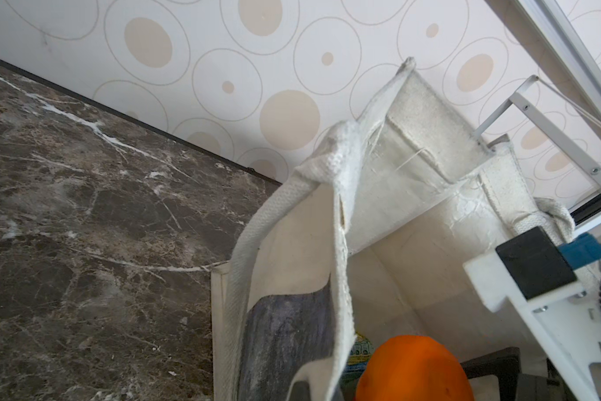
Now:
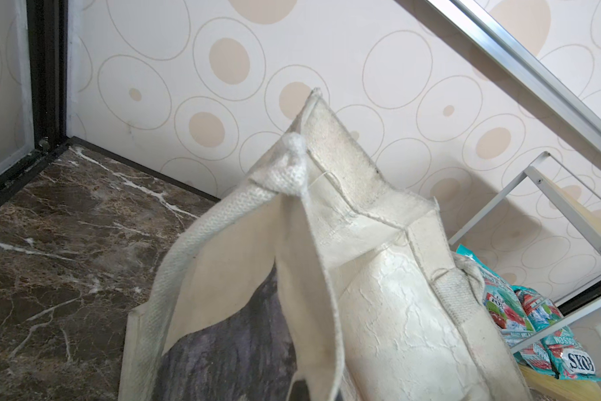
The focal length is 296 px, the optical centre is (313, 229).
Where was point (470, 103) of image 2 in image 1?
[455, 22]
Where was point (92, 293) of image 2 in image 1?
[7, 238]
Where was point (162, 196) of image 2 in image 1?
[97, 126]
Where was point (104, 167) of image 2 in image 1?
[13, 86]
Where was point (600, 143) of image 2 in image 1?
[579, 74]
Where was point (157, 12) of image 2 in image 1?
out of view
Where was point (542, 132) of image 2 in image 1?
[524, 61]
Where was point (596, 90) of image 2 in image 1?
[583, 12]
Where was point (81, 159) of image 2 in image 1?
out of view
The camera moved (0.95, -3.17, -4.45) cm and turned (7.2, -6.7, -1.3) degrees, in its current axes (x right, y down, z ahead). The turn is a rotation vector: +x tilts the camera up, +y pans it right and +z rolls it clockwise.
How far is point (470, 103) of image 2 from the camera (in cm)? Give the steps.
Same point in image 1: (455, 22)
Lens distortion: small, but non-square pixels can throw off triangulation
Estimated depth ~ 48.1 cm
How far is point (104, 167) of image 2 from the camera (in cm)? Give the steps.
Same point in image 1: (13, 86)
Lens distortion: small, but non-square pixels can throw off triangulation
Estimated depth ~ 45.6 cm
